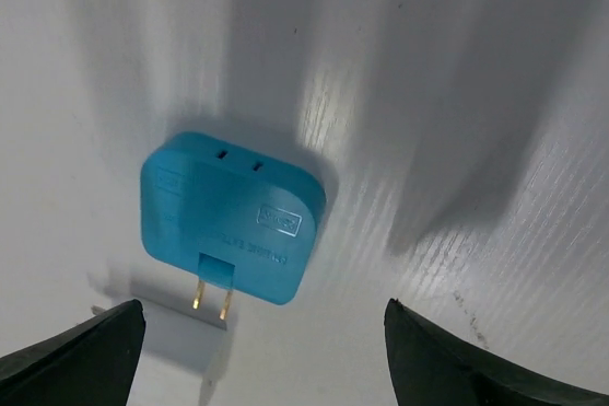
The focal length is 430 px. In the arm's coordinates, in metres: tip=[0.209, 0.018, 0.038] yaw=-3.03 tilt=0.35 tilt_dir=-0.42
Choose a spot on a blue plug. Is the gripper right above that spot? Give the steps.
Blue plug: at (231, 232)
Where the gripper would land: (277, 282)
Offset right in the picture: about -0.017 m
Offset up in the picture: about 0.020 m
Picture right, in the arm's axes = (cos(yaw), sin(yaw)) = (cos(-3.03), sin(-3.03)) = (-0.994, -0.111)
Picture up, in the arm's axes = (-sin(yaw), cos(yaw)) = (0.111, -0.994)
Move = offset right * picture right + offset up * picture up = -0.017 * (-0.994, -0.111) + 0.020 * (0.111, -0.994) = (0.019, -0.018) m
Target = tip + move = (0.209, 0.018) + (0.019, -0.018) = (0.228, 0.000) m
Distance to move = sqrt(0.019^2 + (-0.018)^2) = 0.026 m
Lined up (within 0.02 m)? 0.026 >= 0.02, so no
